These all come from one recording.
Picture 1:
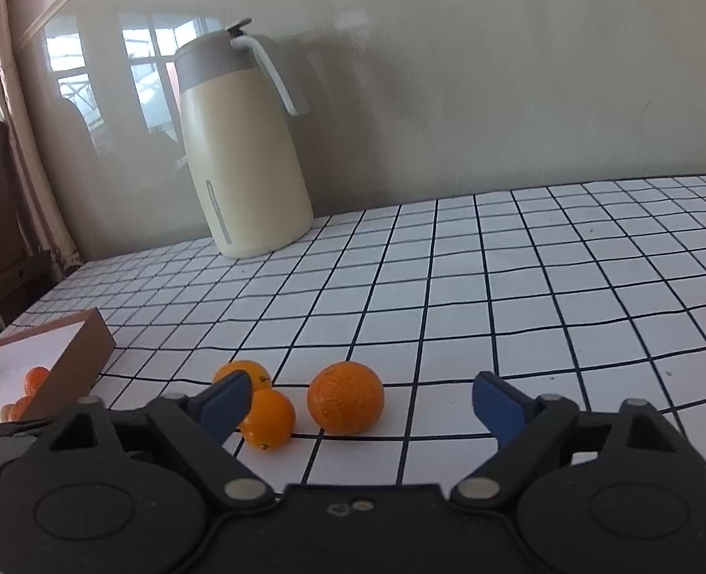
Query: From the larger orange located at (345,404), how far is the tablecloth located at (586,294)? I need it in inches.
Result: 7.3 inches or so.
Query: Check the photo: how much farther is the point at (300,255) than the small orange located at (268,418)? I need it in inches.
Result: 9.4 inches behind.
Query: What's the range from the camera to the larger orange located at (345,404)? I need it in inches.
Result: 7.3 inches or so.
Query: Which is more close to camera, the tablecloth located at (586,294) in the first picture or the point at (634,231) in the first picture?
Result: That would be the tablecloth located at (586,294) in the first picture.
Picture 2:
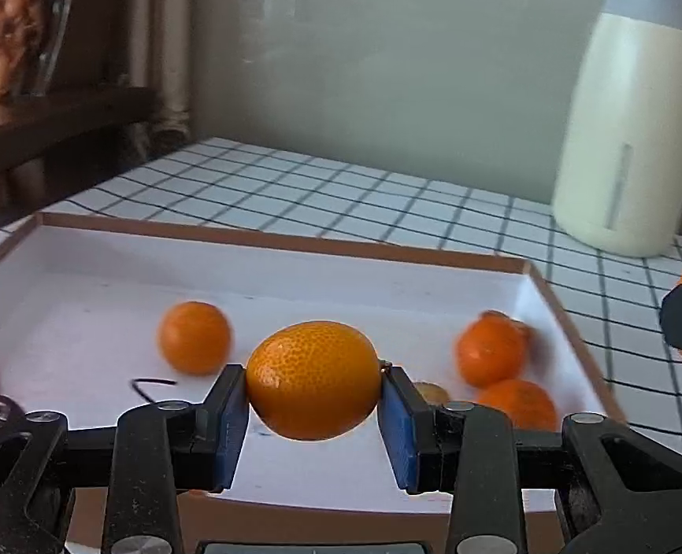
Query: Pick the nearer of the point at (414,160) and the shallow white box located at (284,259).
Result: Looks like the shallow white box located at (284,259).
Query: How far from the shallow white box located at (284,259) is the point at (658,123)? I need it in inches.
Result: About 13.6 inches.
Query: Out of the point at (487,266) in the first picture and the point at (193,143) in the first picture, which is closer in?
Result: The point at (487,266) in the first picture is nearer.
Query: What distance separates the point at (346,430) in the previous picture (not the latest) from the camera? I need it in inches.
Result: Depth: 7.4 inches.
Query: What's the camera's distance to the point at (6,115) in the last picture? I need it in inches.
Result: Maybe 19.8 inches.
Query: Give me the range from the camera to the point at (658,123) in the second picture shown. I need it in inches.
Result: Roughly 17.6 inches.
